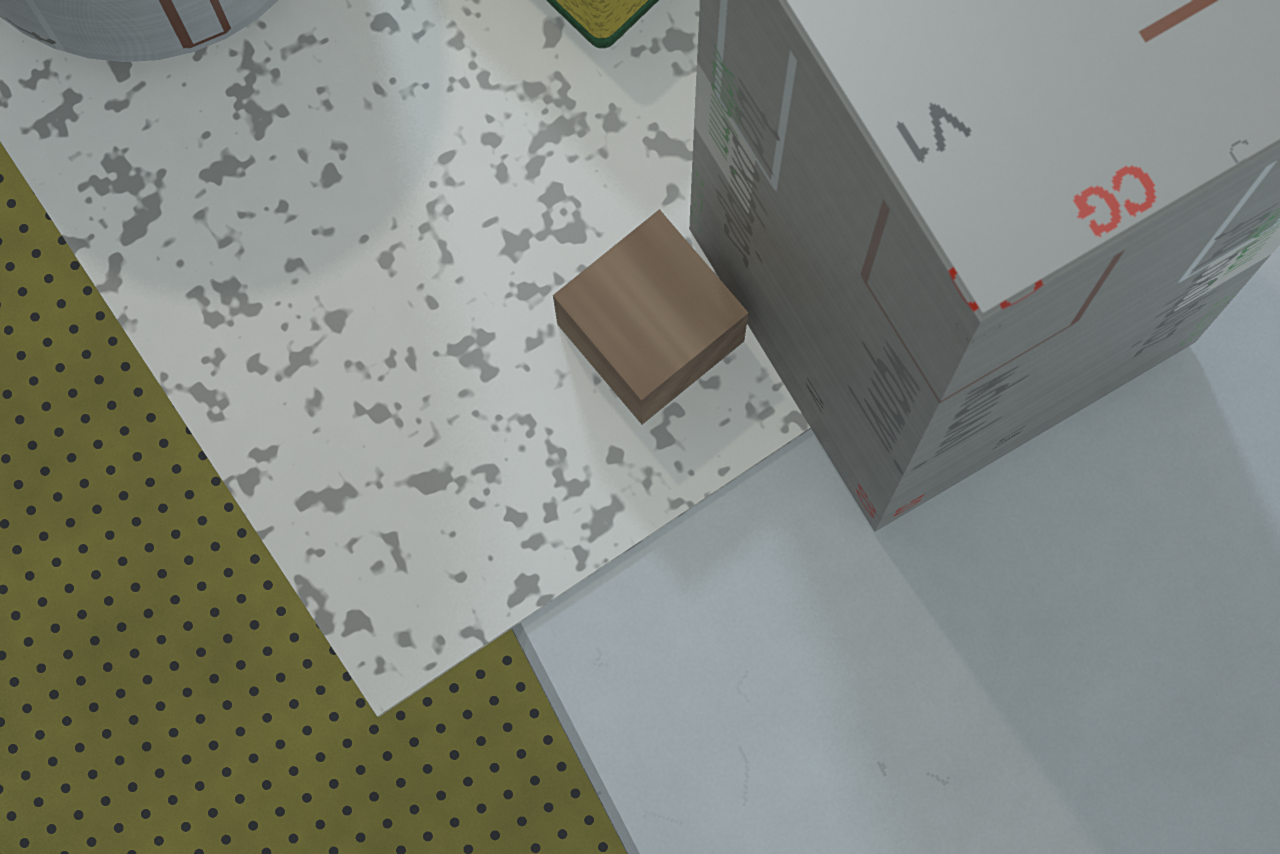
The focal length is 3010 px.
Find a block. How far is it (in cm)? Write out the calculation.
Pixel: (650, 316)
Edges: (592, 365), (709, 267)
Size in pixels = √((709 − 592)² + (365 − 267)²) = 153 px
Real size ≈ 3.0 cm
Depth = focal length × real size / size in pixels = 3010 × 3.0 / 153 = 59.0 cm
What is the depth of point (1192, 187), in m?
0.40
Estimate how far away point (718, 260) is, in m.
0.59
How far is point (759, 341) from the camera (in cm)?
59.7
